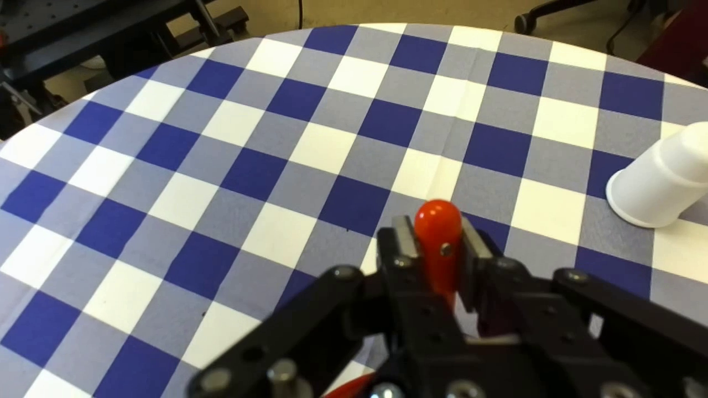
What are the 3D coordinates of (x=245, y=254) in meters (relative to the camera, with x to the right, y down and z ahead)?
(-0.079, 0.040, 0.296)

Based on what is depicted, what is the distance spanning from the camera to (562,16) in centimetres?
130.7

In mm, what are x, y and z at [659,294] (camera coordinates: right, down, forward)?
(191, 60, 252)

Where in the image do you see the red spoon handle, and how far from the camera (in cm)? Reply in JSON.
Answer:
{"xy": [440, 221], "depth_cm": 15.2}

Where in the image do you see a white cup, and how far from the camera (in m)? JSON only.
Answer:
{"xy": [658, 177], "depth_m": 0.239}

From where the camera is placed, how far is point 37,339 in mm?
285

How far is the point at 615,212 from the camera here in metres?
0.279

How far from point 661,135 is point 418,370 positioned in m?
0.322

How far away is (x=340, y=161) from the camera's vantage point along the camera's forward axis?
0.324 metres

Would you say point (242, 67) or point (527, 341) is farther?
point (242, 67)

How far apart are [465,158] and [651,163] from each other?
115 millimetres

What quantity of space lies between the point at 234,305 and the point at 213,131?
0.513 feet

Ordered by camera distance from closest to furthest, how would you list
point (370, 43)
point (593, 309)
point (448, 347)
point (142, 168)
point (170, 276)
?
point (448, 347) → point (593, 309) → point (170, 276) → point (142, 168) → point (370, 43)

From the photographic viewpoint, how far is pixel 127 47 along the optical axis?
0.518 metres

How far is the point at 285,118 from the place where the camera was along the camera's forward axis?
0.350 m

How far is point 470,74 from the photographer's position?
1.146 ft

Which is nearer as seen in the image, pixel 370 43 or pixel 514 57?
pixel 514 57

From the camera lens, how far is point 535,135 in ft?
1.032

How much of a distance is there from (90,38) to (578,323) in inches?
19.88
